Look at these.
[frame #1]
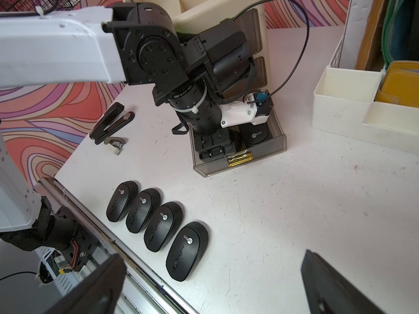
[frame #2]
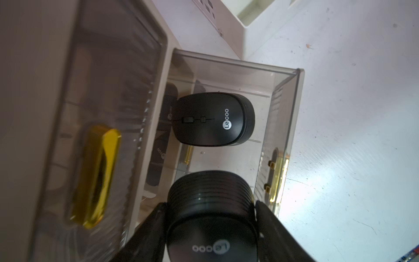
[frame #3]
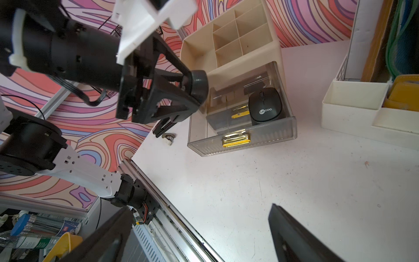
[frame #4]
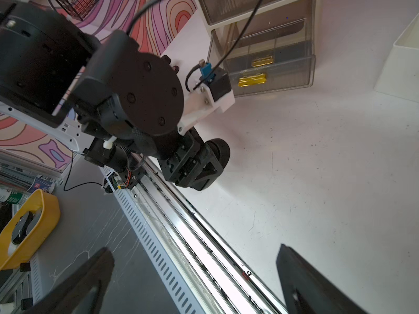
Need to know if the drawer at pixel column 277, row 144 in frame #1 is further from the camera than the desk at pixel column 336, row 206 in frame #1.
yes

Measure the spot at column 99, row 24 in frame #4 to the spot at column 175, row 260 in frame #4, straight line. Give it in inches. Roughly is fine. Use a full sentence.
The spot at column 99, row 24 in frame #4 and the spot at column 175, row 260 in frame #4 are 29 inches apart.

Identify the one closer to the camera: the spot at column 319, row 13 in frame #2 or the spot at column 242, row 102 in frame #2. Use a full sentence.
Of the spot at column 319, row 13 in frame #2 and the spot at column 242, row 102 in frame #2, nearest the camera position is the spot at column 242, row 102 in frame #2.

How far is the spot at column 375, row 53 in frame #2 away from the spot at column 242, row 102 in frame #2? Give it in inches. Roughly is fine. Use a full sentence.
The Euclidean distance from the spot at column 375, row 53 in frame #2 to the spot at column 242, row 102 in frame #2 measures 10 inches.

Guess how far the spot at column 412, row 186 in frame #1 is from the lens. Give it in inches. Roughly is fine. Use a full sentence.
The depth of the spot at column 412, row 186 in frame #1 is 12 inches.

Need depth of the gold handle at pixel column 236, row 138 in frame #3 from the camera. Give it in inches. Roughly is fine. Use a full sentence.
The gold handle at pixel column 236, row 138 in frame #3 sits 11 inches from the camera.

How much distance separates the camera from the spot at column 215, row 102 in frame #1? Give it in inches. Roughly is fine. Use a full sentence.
The spot at column 215, row 102 in frame #1 has a depth from the camera of 12 inches.

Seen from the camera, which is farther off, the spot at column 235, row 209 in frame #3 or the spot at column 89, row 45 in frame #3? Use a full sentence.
Comparing the spot at column 89, row 45 in frame #3 and the spot at column 235, row 209 in frame #3, the more distant object is the spot at column 235, row 209 in frame #3.

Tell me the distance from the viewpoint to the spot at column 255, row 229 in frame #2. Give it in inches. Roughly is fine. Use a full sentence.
The spot at column 255, row 229 in frame #2 lies at roughly 3 inches from the camera.

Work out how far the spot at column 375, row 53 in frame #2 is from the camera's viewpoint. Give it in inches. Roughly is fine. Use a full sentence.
Seen from the camera, the spot at column 375, row 53 in frame #2 lies at a depth of 9 inches.

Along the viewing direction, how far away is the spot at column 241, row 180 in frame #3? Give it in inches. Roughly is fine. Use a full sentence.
The range from the camera to the spot at column 241, row 180 in frame #3 is 16 inches.

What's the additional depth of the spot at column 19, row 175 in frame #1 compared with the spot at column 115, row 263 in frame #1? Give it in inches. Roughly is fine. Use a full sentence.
Compared with the spot at column 115, row 263 in frame #1, the spot at column 19, row 175 in frame #1 is farther from the lens by 11 inches.

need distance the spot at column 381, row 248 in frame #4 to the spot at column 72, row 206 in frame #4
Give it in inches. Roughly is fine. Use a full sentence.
As the crow flies, the spot at column 381, row 248 in frame #4 to the spot at column 72, row 206 in frame #4 is 31 inches.

